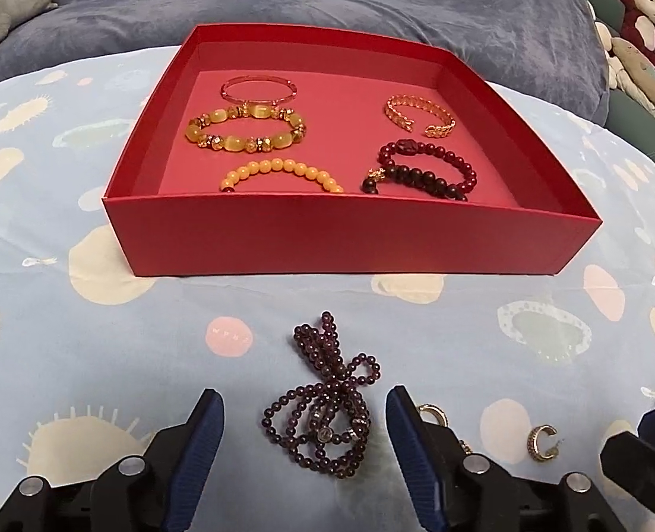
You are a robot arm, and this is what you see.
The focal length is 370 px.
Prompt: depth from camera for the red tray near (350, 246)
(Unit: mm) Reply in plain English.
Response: The camera sees the red tray near (350, 246) at a depth of 154 mm.

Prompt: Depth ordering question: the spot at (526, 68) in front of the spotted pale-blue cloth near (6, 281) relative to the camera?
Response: no

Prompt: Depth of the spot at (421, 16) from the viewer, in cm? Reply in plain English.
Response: From the viewpoint of this photo, the spot at (421, 16) is 80.1 cm away.

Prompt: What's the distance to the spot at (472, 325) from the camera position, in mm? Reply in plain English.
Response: The spot at (472, 325) has a depth from the camera of 167 mm.

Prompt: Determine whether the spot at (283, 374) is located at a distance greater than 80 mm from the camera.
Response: yes

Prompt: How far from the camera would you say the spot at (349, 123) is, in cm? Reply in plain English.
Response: In this image, the depth of the spot at (349, 123) is roughly 26.0 cm.

